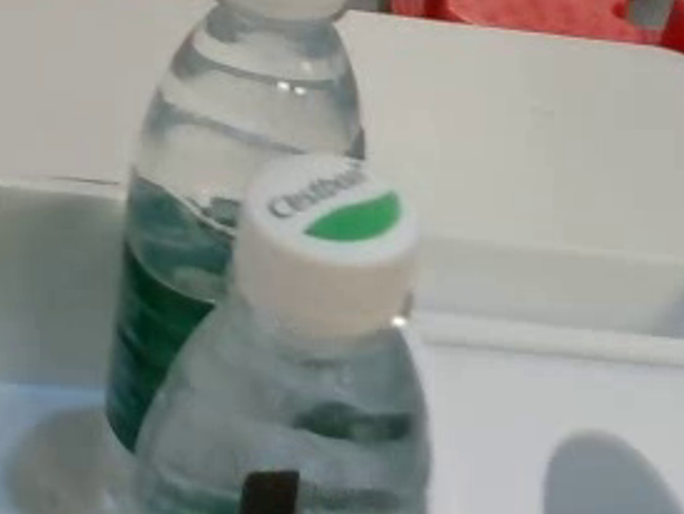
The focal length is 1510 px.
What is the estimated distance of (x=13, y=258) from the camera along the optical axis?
17.30 inches

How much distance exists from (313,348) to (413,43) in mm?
452

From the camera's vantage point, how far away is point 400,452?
0.275 metres

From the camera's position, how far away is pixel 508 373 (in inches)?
16.03

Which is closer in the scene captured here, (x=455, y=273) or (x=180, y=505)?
(x=180, y=505)

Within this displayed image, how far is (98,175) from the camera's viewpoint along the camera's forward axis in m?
0.575

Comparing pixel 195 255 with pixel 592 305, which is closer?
pixel 195 255

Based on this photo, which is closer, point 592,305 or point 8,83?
point 592,305

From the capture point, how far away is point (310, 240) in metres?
0.246

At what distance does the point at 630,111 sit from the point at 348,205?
44.6 centimetres

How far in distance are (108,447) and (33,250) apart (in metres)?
0.061

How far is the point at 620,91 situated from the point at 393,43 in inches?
4.18

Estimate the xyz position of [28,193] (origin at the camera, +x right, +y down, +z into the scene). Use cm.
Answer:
(-8.8, -1.8, 42.7)

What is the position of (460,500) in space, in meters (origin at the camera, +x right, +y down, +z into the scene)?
(0.029, 0.059, 0.365)

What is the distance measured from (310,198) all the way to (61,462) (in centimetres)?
22.4

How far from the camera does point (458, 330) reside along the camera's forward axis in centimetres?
41.5

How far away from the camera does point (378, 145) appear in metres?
0.623

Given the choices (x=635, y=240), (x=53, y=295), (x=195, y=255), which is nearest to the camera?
(x=195, y=255)

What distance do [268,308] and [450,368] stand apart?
0.156m

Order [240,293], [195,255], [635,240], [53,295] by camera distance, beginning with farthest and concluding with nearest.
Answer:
1. [635,240]
2. [53,295]
3. [195,255]
4. [240,293]

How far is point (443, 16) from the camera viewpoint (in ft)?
2.796

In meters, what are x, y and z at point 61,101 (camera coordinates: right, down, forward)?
(-0.113, -0.063, 0.609)

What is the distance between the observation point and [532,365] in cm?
41.2
